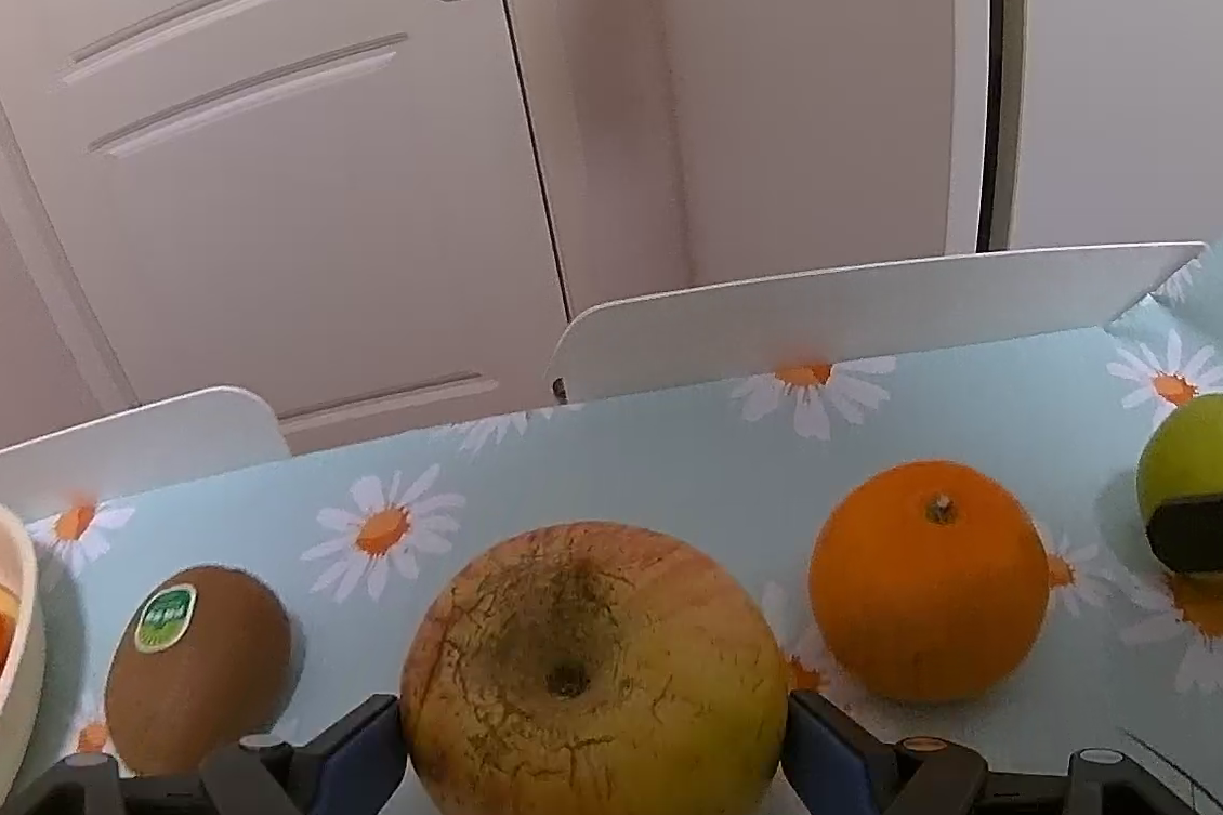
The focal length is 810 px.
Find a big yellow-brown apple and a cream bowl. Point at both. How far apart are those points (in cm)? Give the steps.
Big yellow-brown apple: at (594, 707), depth ≈ 12.4 cm
Cream bowl: at (15, 566), depth ≈ 22.9 cm
Difference in the image plane ≈ 20.3 cm
Depth difference = 22.9 − 12.4 = 10.5 cm
Total distance = √(difference in the image plane² + depth difference²) = √(20.3² + 10.5²) = 22.9 cm
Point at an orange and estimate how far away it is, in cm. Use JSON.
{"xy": [930, 582], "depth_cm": 16.0}
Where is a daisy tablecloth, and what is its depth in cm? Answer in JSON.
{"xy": [627, 469], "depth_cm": 25.3}
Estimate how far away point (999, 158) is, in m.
0.305
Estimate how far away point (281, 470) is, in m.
0.278
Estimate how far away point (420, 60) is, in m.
0.921
